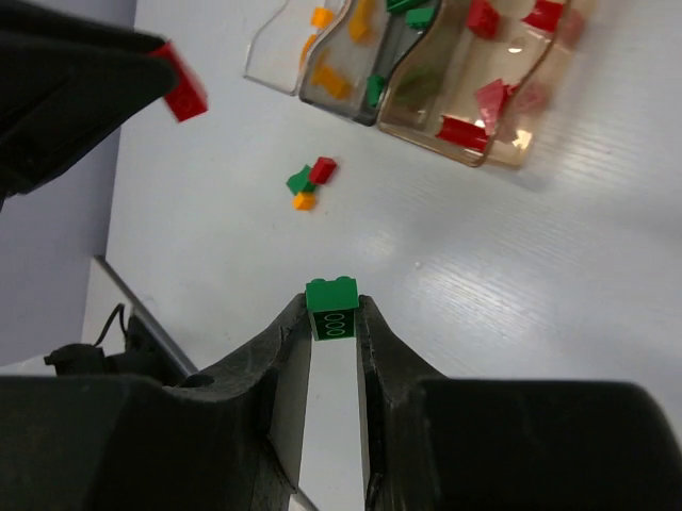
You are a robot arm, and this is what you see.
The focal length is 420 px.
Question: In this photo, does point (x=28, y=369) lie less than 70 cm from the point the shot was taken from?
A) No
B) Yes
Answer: B

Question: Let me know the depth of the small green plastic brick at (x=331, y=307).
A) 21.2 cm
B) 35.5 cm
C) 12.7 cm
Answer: C

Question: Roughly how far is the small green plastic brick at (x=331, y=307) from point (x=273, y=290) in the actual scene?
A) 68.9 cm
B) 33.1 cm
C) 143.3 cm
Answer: B

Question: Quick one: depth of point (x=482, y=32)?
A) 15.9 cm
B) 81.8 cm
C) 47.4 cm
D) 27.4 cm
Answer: D

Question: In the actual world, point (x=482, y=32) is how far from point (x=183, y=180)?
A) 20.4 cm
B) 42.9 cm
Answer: B

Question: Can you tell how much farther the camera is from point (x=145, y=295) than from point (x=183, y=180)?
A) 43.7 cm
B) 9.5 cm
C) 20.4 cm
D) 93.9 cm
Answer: B

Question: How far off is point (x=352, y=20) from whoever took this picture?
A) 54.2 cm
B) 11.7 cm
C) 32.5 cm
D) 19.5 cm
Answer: C

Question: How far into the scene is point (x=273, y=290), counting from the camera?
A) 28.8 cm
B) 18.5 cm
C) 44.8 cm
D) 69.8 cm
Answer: C

